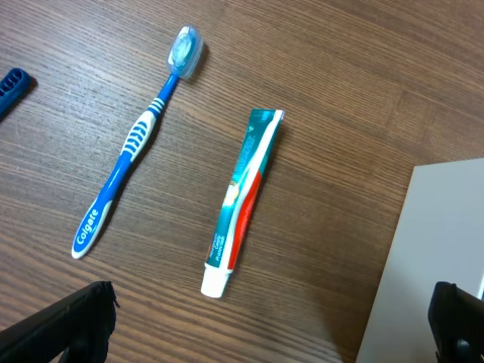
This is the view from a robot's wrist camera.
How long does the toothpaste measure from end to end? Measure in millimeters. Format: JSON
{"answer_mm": 142}
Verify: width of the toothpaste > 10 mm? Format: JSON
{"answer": true}
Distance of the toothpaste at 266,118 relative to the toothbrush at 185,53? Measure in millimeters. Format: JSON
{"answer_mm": 73}
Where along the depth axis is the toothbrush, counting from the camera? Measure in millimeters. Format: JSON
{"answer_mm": 231}
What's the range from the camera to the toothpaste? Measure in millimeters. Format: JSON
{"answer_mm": 244}
